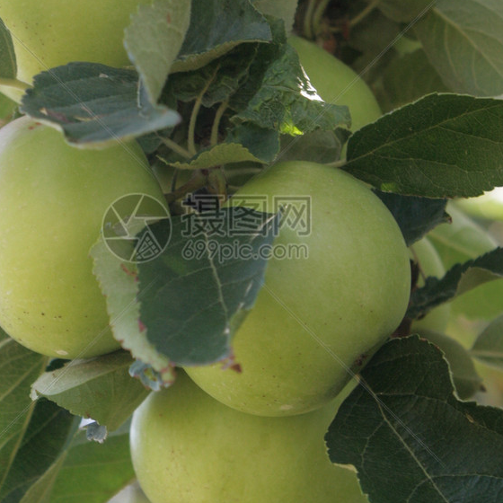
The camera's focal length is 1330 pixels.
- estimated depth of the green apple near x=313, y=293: 34.3 centimeters
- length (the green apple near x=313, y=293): 6.5 centimeters
